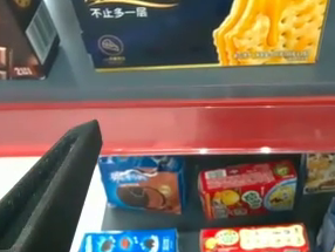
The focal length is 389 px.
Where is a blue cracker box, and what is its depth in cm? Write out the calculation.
Location: (196, 2)
Edge pixels: (74, 6), (327, 6)
Size in the image = 327 − 74 = 253 px
Actual size ≈ 15.0 cm
Distance from the camera = focal length × actual size / size in the image = 389 × 15.0 / 253 = 23.1 cm
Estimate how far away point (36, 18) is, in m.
0.249
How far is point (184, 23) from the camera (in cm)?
23.7
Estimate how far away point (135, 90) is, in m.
0.255
